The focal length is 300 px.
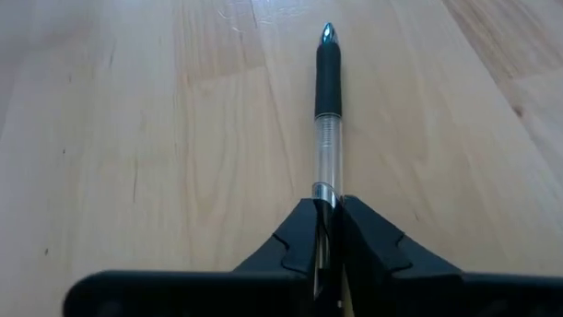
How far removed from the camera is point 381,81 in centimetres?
12.7

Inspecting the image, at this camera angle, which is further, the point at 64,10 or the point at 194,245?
the point at 64,10

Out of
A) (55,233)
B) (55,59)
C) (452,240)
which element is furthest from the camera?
(55,59)

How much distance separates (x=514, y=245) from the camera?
0.308ft

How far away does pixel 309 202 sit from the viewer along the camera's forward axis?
9.9 centimetres

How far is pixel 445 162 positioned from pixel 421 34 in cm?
6.2

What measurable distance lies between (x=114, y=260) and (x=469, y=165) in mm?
139

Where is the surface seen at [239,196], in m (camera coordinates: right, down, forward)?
(-0.017, 0.015, 0.118)

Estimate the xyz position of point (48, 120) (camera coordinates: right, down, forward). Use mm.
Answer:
(-114, -19, 147)

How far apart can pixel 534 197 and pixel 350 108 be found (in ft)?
0.236

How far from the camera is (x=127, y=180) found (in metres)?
0.128

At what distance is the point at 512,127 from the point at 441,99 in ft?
0.089

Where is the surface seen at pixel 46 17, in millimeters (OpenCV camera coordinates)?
(-139, -83, 178)

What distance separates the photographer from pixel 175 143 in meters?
0.131

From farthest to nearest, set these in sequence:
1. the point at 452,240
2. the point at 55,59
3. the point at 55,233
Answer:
the point at 55,59, the point at 55,233, the point at 452,240

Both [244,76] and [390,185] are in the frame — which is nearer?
[390,185]

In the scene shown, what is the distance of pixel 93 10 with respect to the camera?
0.174m

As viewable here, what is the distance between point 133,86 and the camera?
0.479 feet

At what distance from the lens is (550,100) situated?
0.110 m

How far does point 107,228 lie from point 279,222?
7.1 centimetres

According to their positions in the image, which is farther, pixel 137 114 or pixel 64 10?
pixel 64 10

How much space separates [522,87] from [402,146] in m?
0.054

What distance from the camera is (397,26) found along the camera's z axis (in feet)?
0.446
